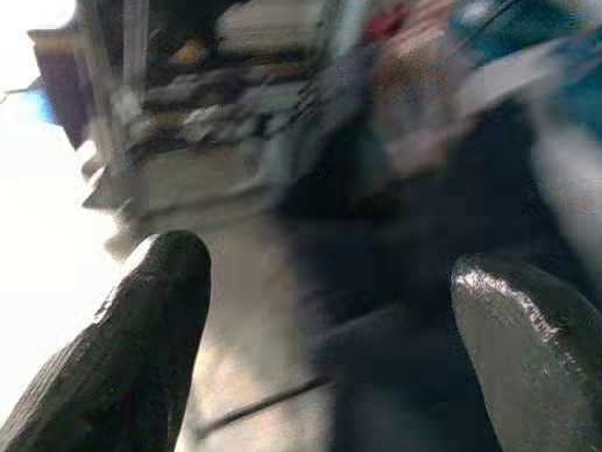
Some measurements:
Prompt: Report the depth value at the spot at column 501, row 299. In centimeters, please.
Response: Around 7.9 centimeters.

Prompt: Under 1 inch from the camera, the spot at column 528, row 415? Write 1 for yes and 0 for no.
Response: 0

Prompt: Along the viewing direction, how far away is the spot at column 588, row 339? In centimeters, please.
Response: Around 6.4 centimeters.

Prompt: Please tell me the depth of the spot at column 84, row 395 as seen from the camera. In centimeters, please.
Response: Around 5.7 centimeters.

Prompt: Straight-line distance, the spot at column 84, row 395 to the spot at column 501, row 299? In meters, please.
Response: Around 0.064 meters.

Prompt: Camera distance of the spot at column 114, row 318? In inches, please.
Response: Around 2.6 inches.

